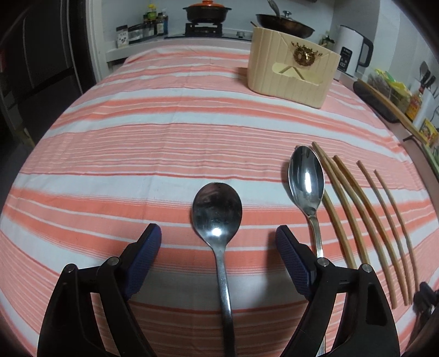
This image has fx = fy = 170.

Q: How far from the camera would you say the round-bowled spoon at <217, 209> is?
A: 11.2 cm
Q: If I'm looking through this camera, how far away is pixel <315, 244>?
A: 11.5 cm
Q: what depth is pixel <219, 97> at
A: 24.4 cm
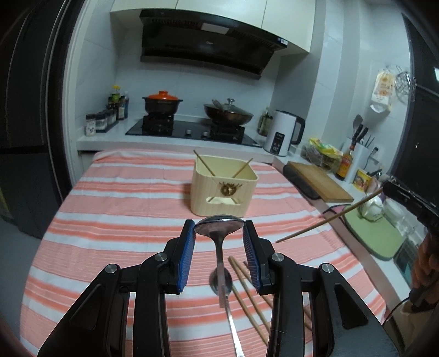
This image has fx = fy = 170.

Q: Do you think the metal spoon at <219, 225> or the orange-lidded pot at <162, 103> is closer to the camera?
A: the metal spoon
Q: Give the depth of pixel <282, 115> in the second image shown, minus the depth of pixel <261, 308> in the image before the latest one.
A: 71.1 cm
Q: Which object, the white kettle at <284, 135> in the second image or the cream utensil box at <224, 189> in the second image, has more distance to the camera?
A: the white kettle
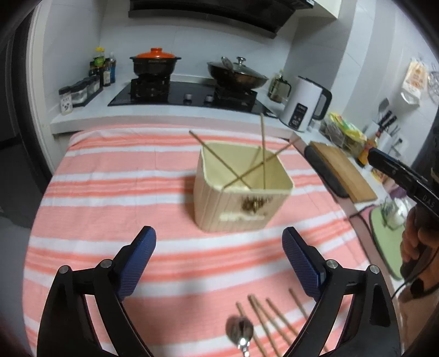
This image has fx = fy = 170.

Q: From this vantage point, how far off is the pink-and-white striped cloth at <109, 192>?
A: 32.5 cm
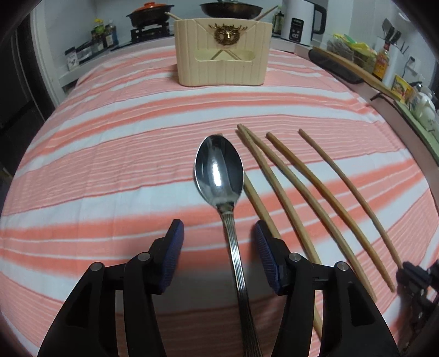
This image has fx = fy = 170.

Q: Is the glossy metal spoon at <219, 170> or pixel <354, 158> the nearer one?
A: the glossy metal spoon at <219, 170>
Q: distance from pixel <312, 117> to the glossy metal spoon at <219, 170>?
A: 18.5 cm
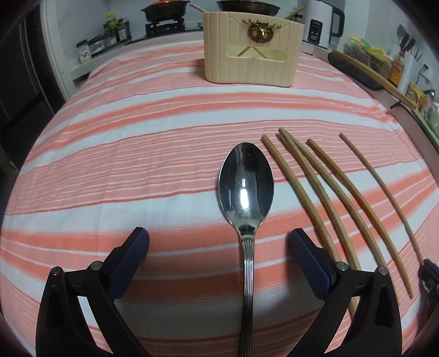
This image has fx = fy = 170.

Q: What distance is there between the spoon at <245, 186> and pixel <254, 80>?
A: 21.1 cm
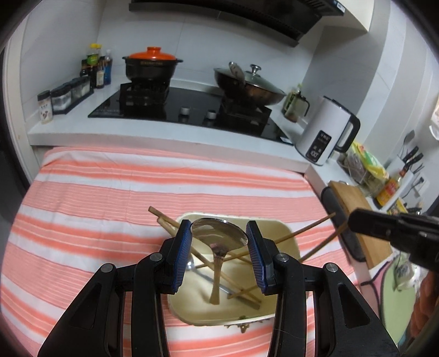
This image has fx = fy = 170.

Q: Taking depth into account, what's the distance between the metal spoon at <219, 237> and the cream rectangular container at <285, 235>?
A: 14.6 cm
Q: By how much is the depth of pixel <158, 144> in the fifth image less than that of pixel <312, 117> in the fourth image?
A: 5.2 cm
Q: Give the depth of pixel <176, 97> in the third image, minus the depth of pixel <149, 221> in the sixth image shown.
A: 35.7 cm
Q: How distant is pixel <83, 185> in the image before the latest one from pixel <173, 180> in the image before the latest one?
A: 10.0 cm
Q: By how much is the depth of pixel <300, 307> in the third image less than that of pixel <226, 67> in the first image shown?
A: 12.2 cm
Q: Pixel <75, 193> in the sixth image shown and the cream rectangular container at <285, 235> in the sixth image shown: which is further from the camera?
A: pixel <75, 193> in the sixth image shown
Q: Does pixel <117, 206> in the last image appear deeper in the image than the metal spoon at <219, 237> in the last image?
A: yes
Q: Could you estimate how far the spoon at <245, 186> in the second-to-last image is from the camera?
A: 11.9 cm
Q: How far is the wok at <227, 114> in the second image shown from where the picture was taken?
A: 89.5 cm
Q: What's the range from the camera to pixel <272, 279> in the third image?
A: 27.1 cm
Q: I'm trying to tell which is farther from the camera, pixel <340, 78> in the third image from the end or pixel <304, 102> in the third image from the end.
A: pixel <340, 78> in the third image from the end
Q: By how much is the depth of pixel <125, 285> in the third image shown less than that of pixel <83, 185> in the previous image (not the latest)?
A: 6.9 cm
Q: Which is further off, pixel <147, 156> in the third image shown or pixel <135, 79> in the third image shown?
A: pixel <135, 79> in the third image shown
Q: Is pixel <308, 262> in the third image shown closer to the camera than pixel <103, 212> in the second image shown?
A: yes
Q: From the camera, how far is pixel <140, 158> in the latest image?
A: 38.8 cm
